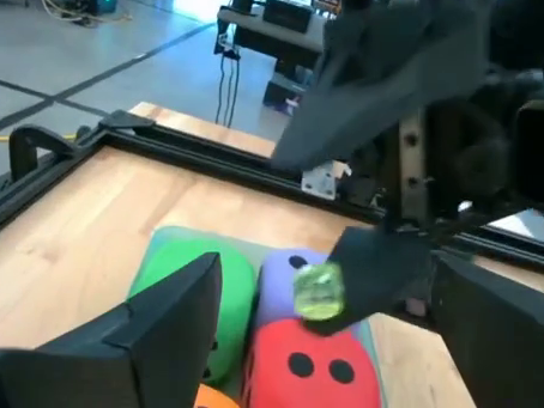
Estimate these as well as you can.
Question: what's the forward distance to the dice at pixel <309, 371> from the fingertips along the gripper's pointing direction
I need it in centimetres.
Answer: 9.1 cm

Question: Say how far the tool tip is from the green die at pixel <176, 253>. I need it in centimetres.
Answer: 20.8 cm

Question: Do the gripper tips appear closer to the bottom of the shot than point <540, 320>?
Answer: No

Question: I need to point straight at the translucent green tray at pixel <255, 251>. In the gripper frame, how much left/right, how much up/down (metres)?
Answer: Left 0.038 m, down 0.106 m

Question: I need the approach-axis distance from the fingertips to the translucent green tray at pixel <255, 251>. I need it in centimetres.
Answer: 20.6 cm

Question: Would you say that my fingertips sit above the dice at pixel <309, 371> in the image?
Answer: Yes

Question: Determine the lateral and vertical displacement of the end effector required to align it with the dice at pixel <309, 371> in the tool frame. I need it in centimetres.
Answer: Right 0.3 cm, down 12.8 cm

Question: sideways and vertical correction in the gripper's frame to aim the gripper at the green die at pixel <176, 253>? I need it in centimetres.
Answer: Left 9.4 cm, down 8.5 cm

